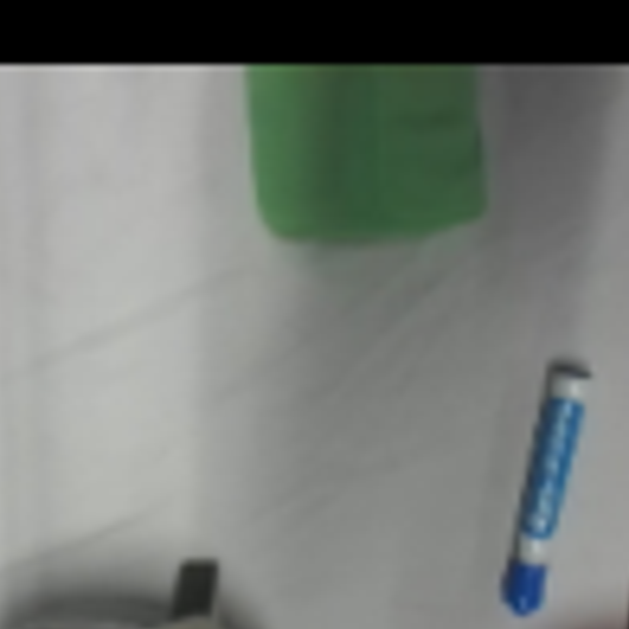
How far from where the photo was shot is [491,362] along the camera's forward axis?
0.384 meters

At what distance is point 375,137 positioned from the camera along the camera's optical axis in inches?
13.71

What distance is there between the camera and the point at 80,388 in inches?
15.28

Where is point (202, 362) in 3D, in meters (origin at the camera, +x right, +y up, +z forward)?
(-0.056, -0.024, 0.386)

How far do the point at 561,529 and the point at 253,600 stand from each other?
0.164m

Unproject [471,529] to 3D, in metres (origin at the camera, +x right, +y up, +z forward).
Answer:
(0.081, -0.110, 0.390)

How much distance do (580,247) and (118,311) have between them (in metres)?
0.221

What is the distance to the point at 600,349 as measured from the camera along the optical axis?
383 mm

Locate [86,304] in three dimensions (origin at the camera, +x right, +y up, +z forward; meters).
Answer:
(-0.112, 0.005, 0.386)

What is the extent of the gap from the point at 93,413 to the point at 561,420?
9.09 inches

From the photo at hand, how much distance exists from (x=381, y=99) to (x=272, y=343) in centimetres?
11.8

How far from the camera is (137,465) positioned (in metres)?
0.390

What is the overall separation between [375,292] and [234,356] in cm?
7.5

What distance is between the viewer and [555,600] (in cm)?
39.1

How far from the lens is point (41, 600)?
396mm

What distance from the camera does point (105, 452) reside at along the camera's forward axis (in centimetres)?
39.0

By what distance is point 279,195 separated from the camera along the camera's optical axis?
0.365 meters

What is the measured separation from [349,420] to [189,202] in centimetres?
13.0
